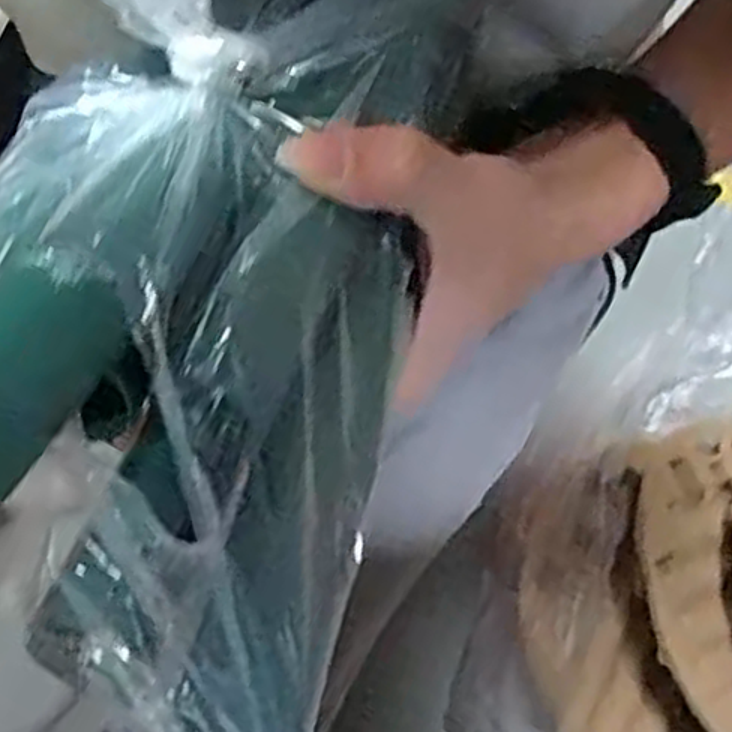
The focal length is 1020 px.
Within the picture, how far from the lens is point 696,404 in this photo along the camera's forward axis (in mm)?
1049

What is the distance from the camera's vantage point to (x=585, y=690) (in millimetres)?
930

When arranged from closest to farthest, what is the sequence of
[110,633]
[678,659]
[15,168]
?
[110,633] < [15,168] < [678,659]

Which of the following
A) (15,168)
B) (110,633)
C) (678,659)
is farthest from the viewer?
(678,659)

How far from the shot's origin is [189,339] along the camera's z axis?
21.9 cm

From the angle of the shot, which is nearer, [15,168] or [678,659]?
[15,168]

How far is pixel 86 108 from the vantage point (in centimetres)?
26.3

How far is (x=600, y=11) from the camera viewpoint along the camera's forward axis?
0.343 metres

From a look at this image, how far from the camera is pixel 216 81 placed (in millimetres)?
256

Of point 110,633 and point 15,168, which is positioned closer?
point 110,633

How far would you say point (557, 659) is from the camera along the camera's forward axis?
872 mm

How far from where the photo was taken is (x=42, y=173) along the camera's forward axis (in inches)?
9.67

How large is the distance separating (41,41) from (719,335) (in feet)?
2.884

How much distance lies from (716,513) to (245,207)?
84.4 centimetres

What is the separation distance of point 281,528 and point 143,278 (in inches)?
2.39

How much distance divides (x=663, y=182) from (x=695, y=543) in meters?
0.681

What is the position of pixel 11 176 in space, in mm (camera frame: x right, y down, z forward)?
(-90, -48, 247)

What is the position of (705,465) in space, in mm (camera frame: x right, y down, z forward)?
(303, 86, 965)

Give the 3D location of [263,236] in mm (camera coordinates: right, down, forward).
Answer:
(-25, -31, 239)

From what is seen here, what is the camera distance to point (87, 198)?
234 mm

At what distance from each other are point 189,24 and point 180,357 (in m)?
0.094

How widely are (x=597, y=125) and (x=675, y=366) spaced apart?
762 mm
